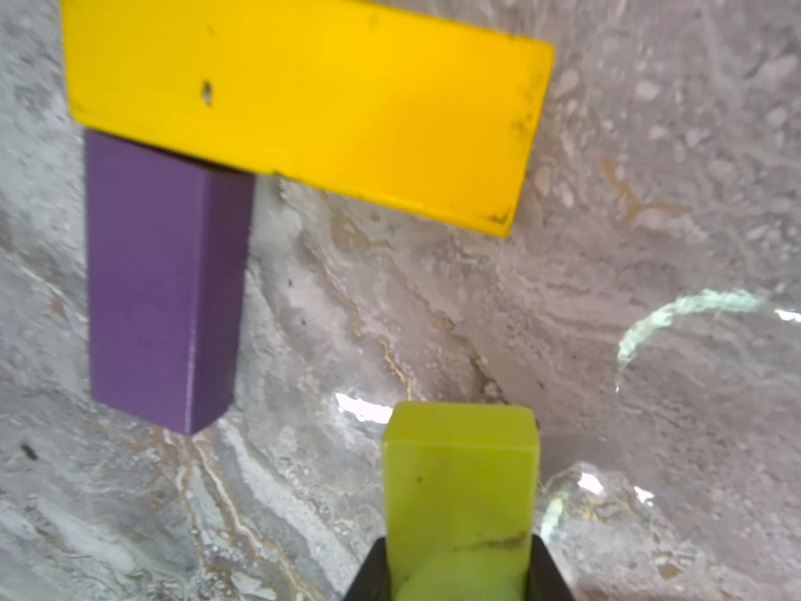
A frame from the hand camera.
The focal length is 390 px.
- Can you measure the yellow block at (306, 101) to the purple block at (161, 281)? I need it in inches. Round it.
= 2
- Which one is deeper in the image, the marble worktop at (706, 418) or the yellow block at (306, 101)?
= marble worktop
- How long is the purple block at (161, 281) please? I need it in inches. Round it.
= 2
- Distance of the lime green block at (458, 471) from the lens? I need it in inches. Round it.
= 3
